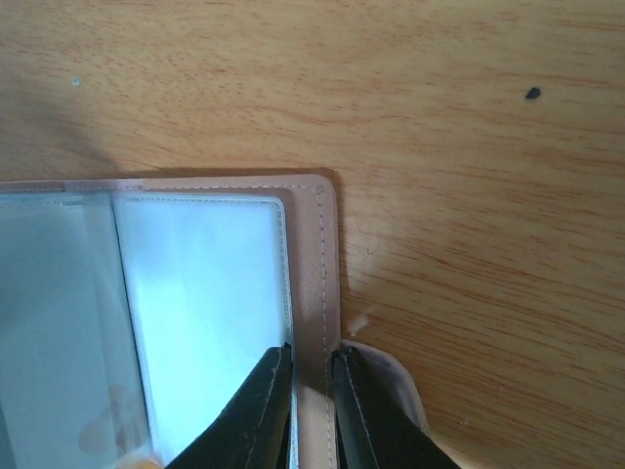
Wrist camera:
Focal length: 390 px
The distance from the surface at (608, 395) to the surface at (314, 207) is 6.9 cm.
The distance from the surface at (272, 135) to the surface at (87, 196) is 6.3 cm.
The distance from the surface at (185, 171) to the surface at (286, 279) is 4.3 cm.
In this image, the depth of the surface at (314, 207) is roughly 8.9 cm.
The camera is separated from the surface at (87, 196) by 11.5 cm.
The estimated depth of the surface at (286, 279) from the camera is 9.4 cm.
From where the picture was taken, the surface at (608, 395) is about 7.2 cm away.
